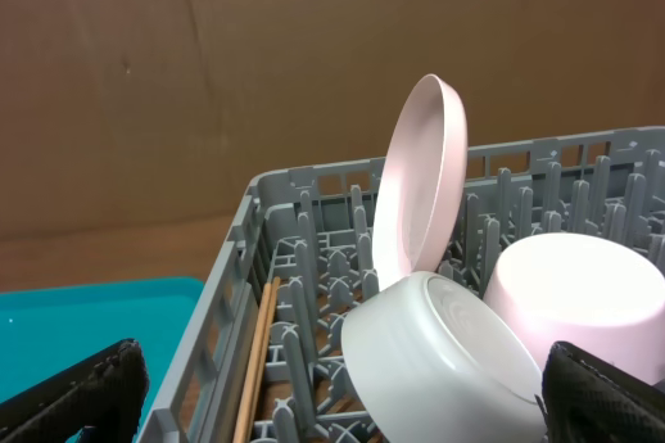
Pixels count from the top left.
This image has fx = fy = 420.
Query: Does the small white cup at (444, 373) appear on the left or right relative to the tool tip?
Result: Right
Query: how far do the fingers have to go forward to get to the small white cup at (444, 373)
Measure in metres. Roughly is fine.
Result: Approx. 0.06 m
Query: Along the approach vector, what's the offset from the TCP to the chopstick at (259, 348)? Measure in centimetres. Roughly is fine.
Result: Approx. 18 cm
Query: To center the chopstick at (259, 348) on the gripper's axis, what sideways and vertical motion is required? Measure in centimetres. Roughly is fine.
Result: 7 cm to the left; 17 cm down
